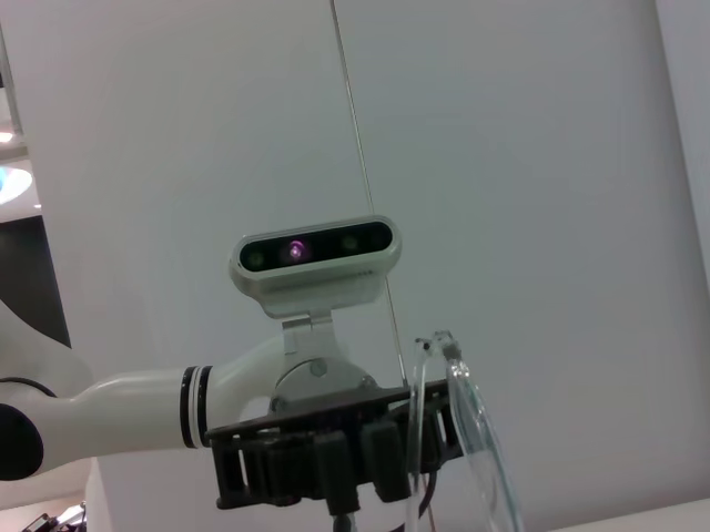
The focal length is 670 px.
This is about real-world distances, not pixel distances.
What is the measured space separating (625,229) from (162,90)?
56.9 centimetres

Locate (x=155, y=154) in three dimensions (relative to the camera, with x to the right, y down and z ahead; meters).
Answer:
(-0.249, -0.136, 0.814)

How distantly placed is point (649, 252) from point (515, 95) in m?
0.238

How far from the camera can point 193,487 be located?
0.813 m

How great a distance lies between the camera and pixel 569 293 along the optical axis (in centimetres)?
79.1

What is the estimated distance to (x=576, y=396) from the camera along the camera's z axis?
2.600 feet

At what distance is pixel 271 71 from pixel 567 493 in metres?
0.610

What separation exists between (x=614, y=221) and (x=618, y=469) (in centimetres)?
29.1

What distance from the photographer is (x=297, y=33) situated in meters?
0.795

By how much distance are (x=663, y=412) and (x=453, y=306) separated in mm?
271

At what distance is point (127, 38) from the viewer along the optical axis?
806mm

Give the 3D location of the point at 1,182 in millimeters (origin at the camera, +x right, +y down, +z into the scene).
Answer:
(-1585, -376, 2981)

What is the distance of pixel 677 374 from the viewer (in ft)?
2.571

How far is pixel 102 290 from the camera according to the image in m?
0.826

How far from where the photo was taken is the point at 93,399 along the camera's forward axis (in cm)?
47.1

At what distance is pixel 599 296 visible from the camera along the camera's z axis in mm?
787

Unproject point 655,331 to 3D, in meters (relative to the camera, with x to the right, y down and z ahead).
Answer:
(0.338, 0.074, 0.782)

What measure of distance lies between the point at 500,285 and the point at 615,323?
13.7cm
